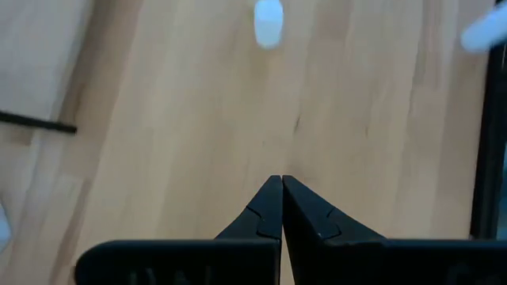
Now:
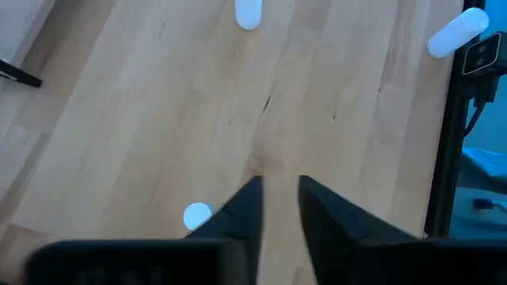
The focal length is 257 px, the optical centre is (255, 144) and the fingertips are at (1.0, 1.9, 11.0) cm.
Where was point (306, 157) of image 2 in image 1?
[342, 171]
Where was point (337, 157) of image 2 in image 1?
[372, 168]
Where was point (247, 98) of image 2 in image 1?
[276, 120]
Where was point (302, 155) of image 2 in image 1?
[337, 170]
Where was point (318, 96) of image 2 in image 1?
[348, 110]
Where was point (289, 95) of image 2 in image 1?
[318, 111]
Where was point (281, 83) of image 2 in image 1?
[308, 100]
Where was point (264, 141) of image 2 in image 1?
[298, 159]
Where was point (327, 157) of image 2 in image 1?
[363, 169]
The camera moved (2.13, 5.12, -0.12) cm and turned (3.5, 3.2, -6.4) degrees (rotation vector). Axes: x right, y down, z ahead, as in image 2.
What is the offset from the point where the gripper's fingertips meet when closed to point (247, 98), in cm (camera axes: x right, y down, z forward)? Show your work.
In image 1: (276, 120)
Lens distortion: small
Corrected for the turn = (276, 120) rotated by (-3.5, -3.2, 6.4) degrees = (263, 137)
Shift in y = 137 - 98 = 39 px
Pixels from centre = 137 - 144 = -7 px
Depth = (focal length · move down - pixels from centre · move ahead) / shift = (257 · 5.12 - (-7) · (-0.12)) / 39 = (1315.84 - 0.84) / 39 = 1315 / 39 = 33.7 cm
Right of the camera = (x - centre x) · depth / focal length = (247 - 255) · 33.7 / 257 = -1.0 cm
Down from the camera = (y - centre y) · depth / focal length = (98 - 144) · 33.7 / 257 = -6.0 cm
Offset = (right, down, depth) - fingertips = (-1.0, -6.0, 33.7) - (1.0, 1.9, 11.0) = (-2.0, -7.9, 22.7) cm
Would the fingertips close on that exact spot? no
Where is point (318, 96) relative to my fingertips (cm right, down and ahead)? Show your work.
In image 1: (348, 110)
Lens distortion: small
Corrected for the turn = (348, 110) rotated by (-3.5, -3.2, 6.4) degrees = (334, 136)
Shift in y = 136 - 96 = 40 px
Pixels from centre = 136 - 144 = -8 px
Depth = (focal length · move down - pixels from centre · move ahead) / shift = (257 · 5.12 - (-8) · (-0.12)) / 40 = (1315.84 - 0.96) / 40 = 1314.88 / 40 = 32.9 cm
Right of the camera = (x - centre x) · depth / focal length = (318 - 255) · 32.9 / 257 = 8.1 cm
Down from the camera = (y - centre y) · depth / focal length = (96 - 144) · 32.9 / 257 = -6.1 cm
Offset = (right, down, depth) - fingertips = (8.1, -6.1, 32.9) - (1.0, 1.9, 11.0) = (7.1, -8.0, 21.9) cm
Would the fingertips close on that exact spot? no
